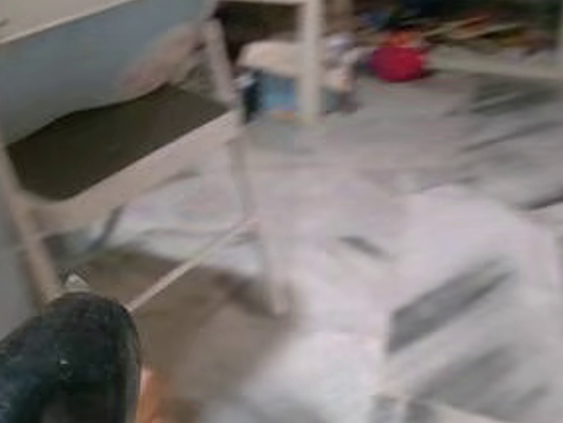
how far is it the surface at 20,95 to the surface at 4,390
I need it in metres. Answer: 0.950 metres
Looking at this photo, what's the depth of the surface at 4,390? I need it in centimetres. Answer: 7.2 centimetres
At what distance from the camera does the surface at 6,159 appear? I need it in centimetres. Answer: 100.2 centimetres
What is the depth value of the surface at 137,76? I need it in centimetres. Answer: 115.0 centimetres
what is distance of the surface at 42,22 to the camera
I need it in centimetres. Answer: 90.2 centimetres
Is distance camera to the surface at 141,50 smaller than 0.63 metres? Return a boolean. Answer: false
